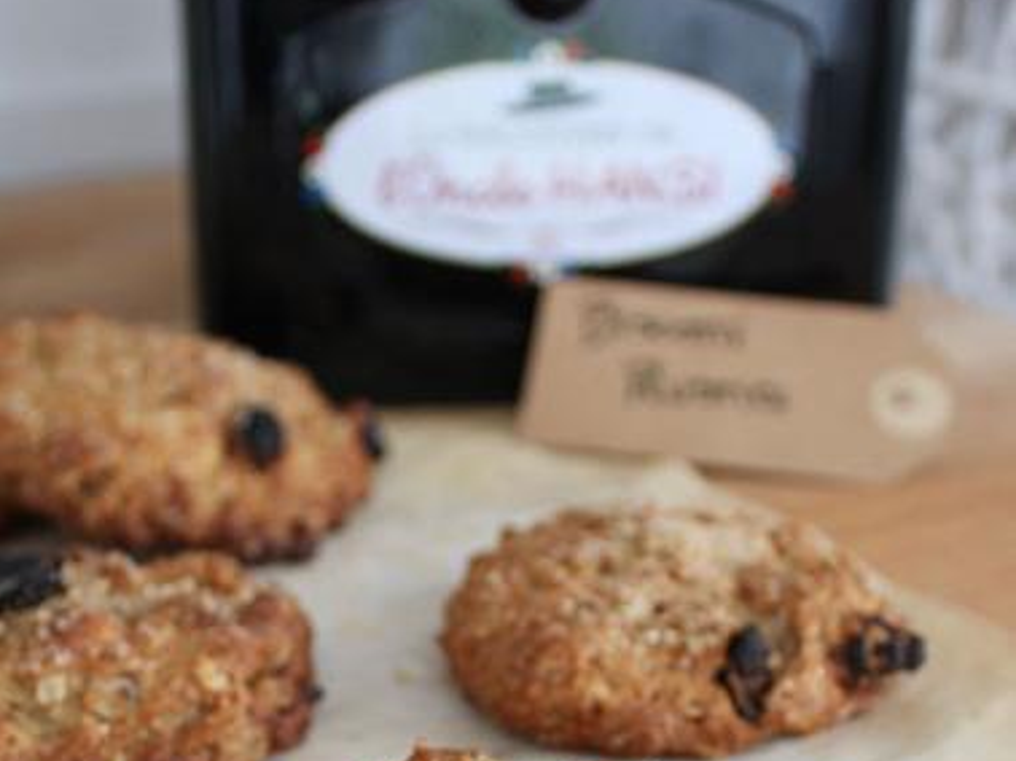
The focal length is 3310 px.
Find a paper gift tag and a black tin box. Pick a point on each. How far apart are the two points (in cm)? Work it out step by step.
Paper gift tag: pixel (735, 377), depth ≈ 59.6 cm
Black tin box: pixel (536, 47), depth ≈ 59.1 cm
Offset in the image plane ≈ 6.9 cm
Depth offset = 59.6 − 59.1 = 0.5 cm
Total distance = √(offset in the image plane² + depth offset²) = √(6.9² + 0.5²) = 6.9 cm
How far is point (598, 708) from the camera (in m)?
0.496
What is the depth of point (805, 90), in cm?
59.8
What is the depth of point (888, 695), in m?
0.514
